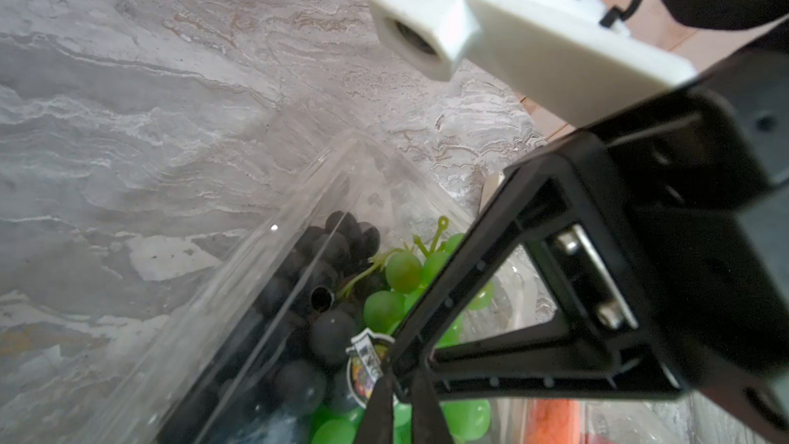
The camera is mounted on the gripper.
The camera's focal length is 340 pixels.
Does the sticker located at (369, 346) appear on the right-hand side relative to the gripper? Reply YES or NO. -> NO
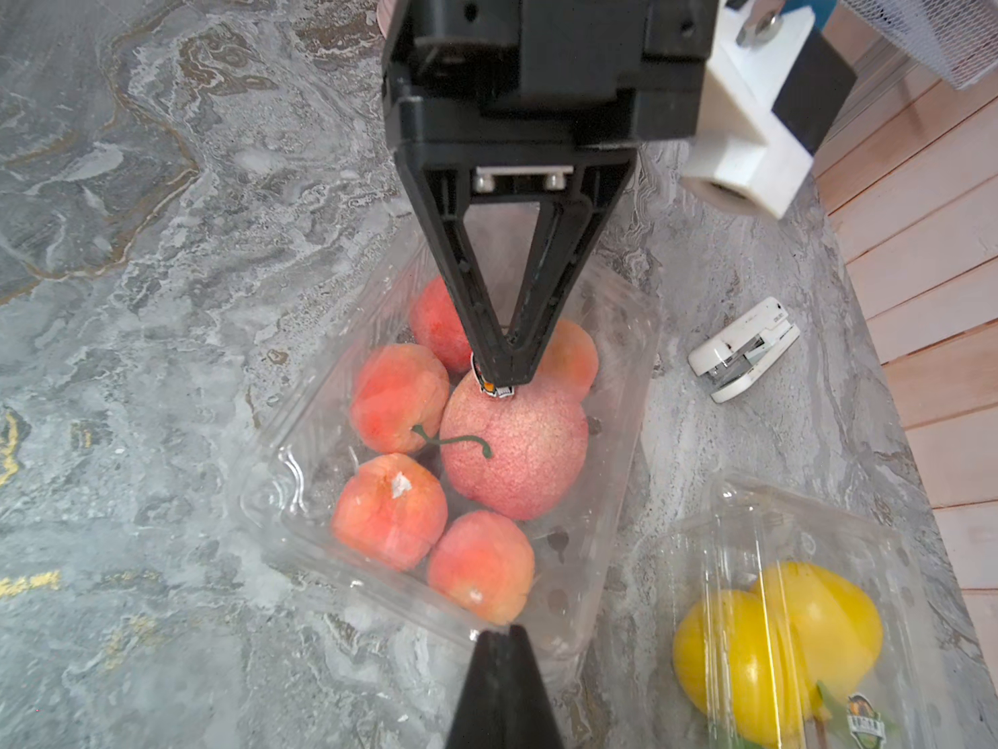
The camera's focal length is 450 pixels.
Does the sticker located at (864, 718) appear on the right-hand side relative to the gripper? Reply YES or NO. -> YES
